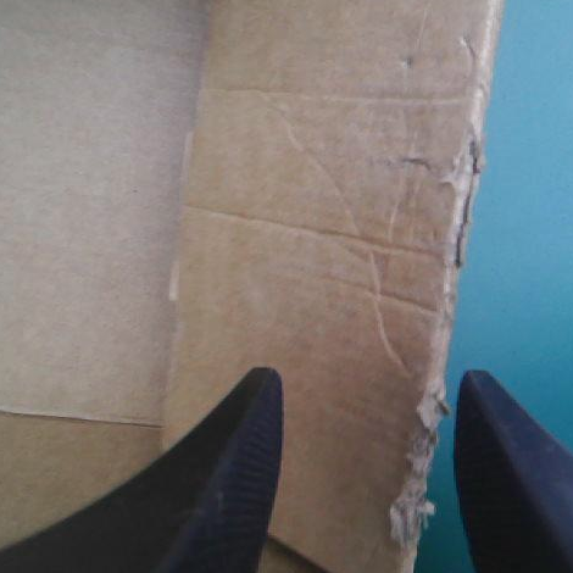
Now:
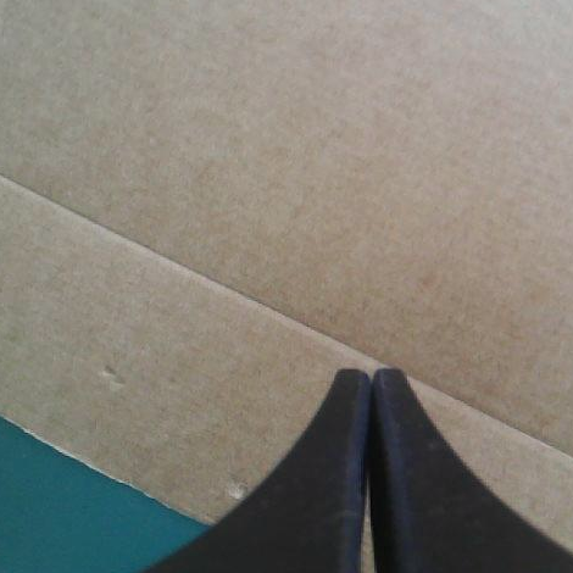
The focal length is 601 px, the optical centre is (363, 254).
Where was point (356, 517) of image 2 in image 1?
on the gripper
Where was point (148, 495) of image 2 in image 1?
out of view
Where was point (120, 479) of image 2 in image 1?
out of view
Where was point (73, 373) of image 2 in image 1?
out of view
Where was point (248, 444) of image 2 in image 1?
out of view
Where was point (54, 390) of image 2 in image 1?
out of view
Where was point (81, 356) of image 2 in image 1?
out of view
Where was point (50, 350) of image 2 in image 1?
out of view
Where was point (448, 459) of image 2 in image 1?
on the gripper
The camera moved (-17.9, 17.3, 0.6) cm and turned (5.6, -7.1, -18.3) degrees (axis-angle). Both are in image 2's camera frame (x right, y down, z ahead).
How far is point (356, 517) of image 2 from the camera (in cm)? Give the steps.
Same point in image 1: it moves with the camera, so can't triangulate
Estimated depth ~ 7.1 cm
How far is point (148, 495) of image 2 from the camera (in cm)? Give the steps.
Same point in image 1: out of view, so can't triangulate
Estimated depth ~ 26.0 cm
